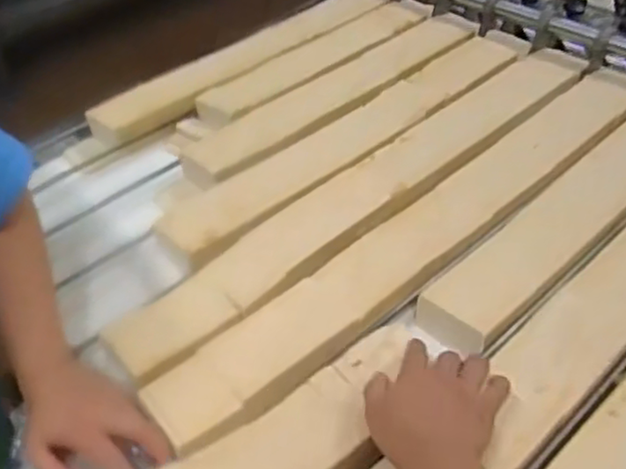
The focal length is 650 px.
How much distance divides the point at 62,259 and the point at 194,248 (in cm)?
18.2

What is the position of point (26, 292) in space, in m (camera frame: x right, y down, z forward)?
(-0.285, 0.058, 0.615)

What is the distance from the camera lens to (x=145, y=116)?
3.134 ft

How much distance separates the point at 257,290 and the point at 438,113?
396 mm

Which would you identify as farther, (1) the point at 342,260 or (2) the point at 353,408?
(1) the point at 342,260

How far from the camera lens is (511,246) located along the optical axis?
744 mm

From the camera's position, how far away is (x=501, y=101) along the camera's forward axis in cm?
92.9

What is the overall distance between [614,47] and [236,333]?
686 millimetres

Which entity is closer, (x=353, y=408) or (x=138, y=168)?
(x=353, y=408)

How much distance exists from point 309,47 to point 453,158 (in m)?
0.347

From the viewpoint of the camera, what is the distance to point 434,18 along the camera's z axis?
1.111m

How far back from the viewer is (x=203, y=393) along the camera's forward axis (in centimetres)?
59.5

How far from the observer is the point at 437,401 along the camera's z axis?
53.4 centimetres

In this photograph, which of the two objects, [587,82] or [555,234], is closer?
[555,234]

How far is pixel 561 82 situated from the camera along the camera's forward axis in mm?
963

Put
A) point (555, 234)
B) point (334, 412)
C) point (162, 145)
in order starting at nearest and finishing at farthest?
point (334, 412)
point (555, 234)
point (162, 145)

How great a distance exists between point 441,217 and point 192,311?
1.004ft

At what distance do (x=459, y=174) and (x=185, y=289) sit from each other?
36.3cm

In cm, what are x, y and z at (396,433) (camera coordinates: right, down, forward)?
(6.2, 15.4, 52.2)

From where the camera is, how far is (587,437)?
57.6 centimetres

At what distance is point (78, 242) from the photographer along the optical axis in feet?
2.596

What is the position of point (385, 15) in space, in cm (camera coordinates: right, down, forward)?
(11.5, -36.7, 111.5)

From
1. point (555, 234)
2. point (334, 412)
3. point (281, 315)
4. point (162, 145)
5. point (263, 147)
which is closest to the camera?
point (334, 412)
